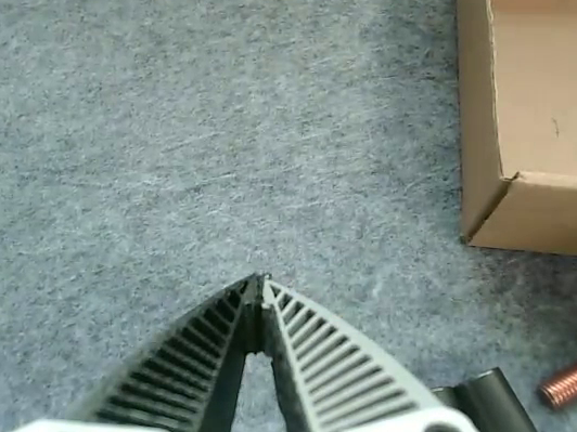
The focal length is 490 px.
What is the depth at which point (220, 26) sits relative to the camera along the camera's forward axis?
25.8 cm

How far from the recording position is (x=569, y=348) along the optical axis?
17.4 cm

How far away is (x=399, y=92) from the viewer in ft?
0.752

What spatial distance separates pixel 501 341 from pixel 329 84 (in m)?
0.135

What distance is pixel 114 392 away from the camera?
0.085 metres

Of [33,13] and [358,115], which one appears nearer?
[358,115]

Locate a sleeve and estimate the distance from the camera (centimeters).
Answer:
(497, 406), 15.4 centimeters

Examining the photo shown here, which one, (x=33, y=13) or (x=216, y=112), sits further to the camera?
(x=33, y=13)

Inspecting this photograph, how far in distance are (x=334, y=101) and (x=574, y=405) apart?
15.4 cm

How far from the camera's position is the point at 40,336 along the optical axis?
0.632ft

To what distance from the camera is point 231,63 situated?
9.67 inches

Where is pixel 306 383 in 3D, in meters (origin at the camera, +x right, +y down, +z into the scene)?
(0.003, 0.031, 0.090)

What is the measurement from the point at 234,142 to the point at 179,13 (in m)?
0.092

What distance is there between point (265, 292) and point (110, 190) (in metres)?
0.127

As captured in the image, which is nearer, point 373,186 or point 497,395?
point 497,395

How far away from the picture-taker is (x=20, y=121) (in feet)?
0.790

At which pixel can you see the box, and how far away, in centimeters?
(486,103), 17.3 centimeters

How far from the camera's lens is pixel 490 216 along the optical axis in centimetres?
16.7

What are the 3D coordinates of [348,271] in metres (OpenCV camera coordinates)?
(0.024, 0.022, 0.193)
